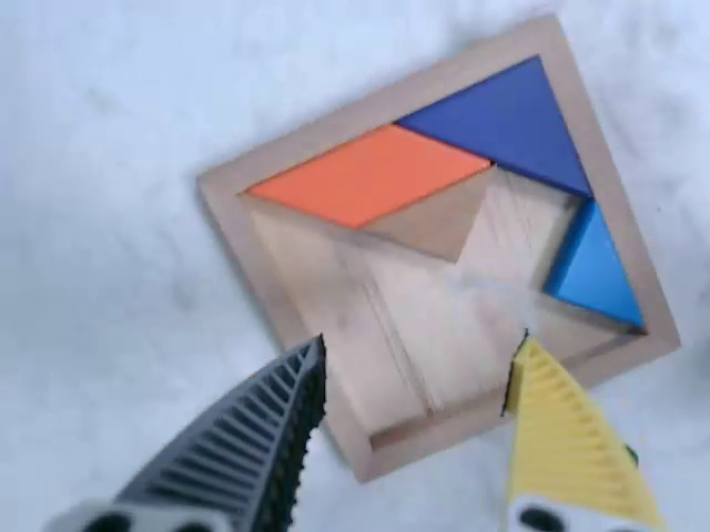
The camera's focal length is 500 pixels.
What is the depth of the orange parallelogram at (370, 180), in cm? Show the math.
True size ≈ 2.4 cm
Edge pixels: (352, 141), (387, 214)
Size in pixels = √((387 − 352)² + (214 − 141)²) = 81 px
Depth = focal length × true size ÷ size in pixels = 500 × 2.4 ÷ 81 = 14.8 cm
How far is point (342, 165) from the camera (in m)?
0.152
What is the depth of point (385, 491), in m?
0.184
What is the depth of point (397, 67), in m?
0.162
